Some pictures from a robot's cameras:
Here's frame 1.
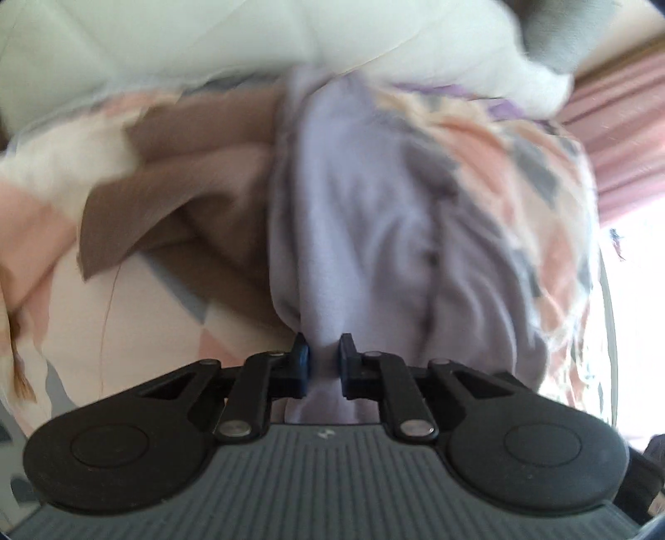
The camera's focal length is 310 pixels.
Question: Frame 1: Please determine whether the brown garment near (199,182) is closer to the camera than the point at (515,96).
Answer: Yes.

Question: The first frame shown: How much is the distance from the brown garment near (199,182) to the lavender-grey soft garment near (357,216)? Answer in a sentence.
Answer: Between the brown garment near (199,182) and the lavender-grey soft garment near (357,216), the distance is 0.10 m.

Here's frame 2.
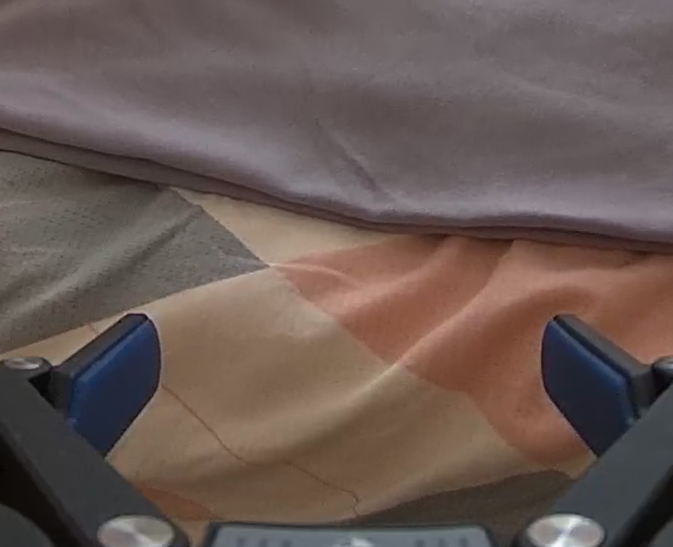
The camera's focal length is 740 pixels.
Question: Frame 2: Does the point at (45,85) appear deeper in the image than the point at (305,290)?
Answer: Yes.

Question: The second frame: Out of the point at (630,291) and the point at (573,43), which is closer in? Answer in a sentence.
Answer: Between the point at (630,291) and the point at (573,43), the lens is nearest to the point at (630,291).

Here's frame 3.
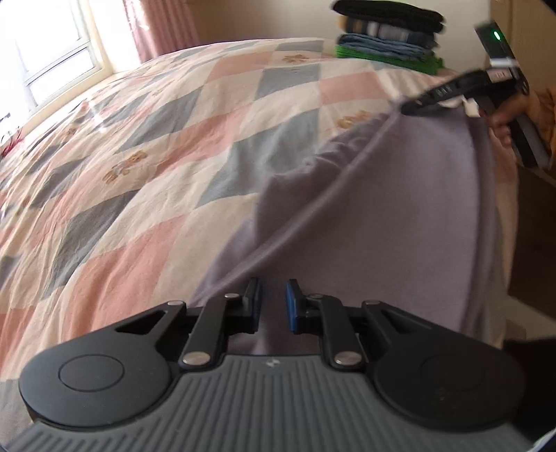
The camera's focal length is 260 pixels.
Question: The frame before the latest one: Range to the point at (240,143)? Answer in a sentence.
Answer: The camera sees the point at (240,143) at a depth of 0.27 m.

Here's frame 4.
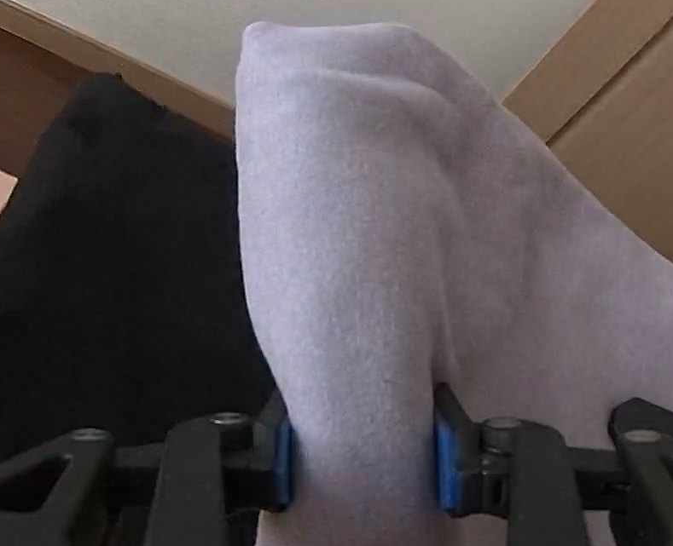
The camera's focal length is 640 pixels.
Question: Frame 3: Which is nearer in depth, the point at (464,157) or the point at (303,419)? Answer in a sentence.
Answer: Comparing the point at (464,157) and the point at (303,419), the smaller distance from the camera belongs to the point at (303,419).

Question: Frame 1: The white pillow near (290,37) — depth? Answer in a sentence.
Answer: The white pillow near (290,37) appears at a camera distance of 0.26 m.

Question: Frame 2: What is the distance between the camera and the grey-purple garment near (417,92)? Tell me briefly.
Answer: The depth of the grey-purple garment near (417,92) is 0.28 m.

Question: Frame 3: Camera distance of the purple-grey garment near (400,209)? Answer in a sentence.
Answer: The estimated depth of the purple-grey garment near (400,209) from the camera is 0.20 m.

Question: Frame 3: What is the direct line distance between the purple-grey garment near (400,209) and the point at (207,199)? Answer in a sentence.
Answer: The distance separating the purple-grey garment near (400,209) and the point at (207,199) is roughly 0.18 m.

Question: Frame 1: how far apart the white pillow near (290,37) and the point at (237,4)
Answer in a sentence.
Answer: Between the white pillow near (290,37) and the point at (237,4), the distance is 0.07 m.

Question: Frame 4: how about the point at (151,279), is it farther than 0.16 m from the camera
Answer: Yes.

